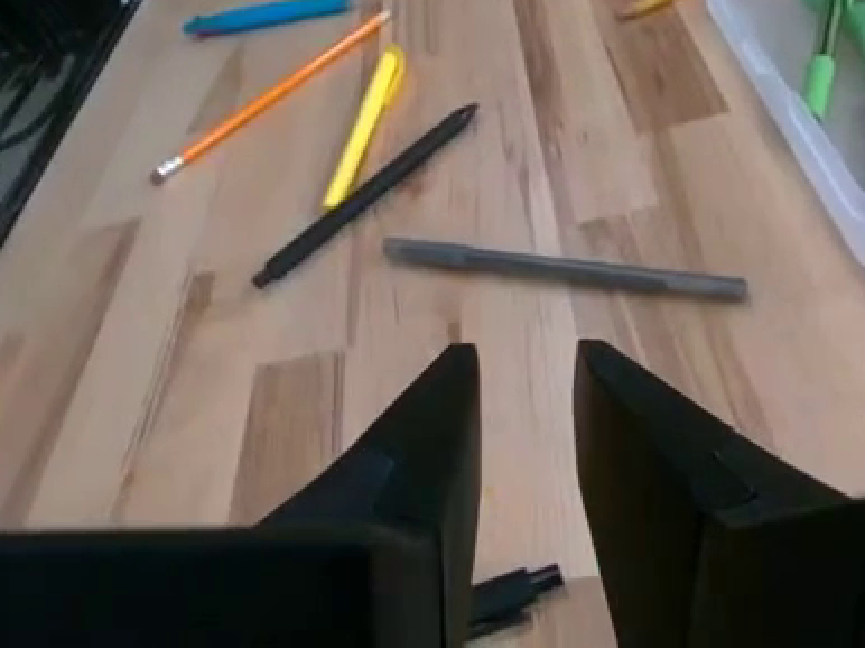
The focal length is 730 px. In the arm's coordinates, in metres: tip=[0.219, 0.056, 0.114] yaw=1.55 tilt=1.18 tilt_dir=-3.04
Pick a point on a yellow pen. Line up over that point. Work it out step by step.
Yellow pen: pixel (386, 77)
Where the gripper would land: (633, 645)
Error right in the image ≈ -0.084 m
Error up in the image ≈ 0.302 m
Image right, in the arm's axes = (cos(yaw), sin(yaw)) = (cos(1.55), sin(1.55)) = (0.021, 1.000)
Image up, in the arm's axes = (-sin(yaw), cos(yaw)) = (-1.000, 0.021)
Move = error right * image right + error up * image up = -0.084 * (0.021, 1.000) + 0.302 * (-1.000, 0.021) = (-0.304, -0.078) m
Goal = tip + move = (0.219, 0.056) + (-0.304, -0.078) = (-0.085, -0.022) m
Length of the move = sqrt((-0.304)^2 + (-0.078)^2) = 0.314 m
Lined up before the move (within 0.02 m)? 0.314 >= 0.02, so no
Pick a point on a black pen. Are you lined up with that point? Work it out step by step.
Black pen: pixel (317, 234)
Where the gripper would land: (633, 645)
Error right in the image ≈ -0.113 m
Error up in the image ≈ 0.184 m
Image right, in the arm's axes = (cos(yaw), sin(yaw)) = (cos(1.55), sin(1.55)) = (0.021, 1.000)
Image up, in the arm's axes = (-sin(yaw), cos(yaw)) = (-1.000, 0.021)
Move = error right * image right + error up * image up = -0.113 * (0.021, 1.000) + 0.184 * (-1.000, 0.021) = (-0.186, -0.109) m
Goal = tip + move = (0.219, 0.056) + (-0.186, -0.109) = (0.033, -0.053) m
Length of the move = sqrt((-0.186)^2 + (-0.109)^2) = 0.216 m
Lined up (within 0.02 m)? 0.216 >= 0.02, so no
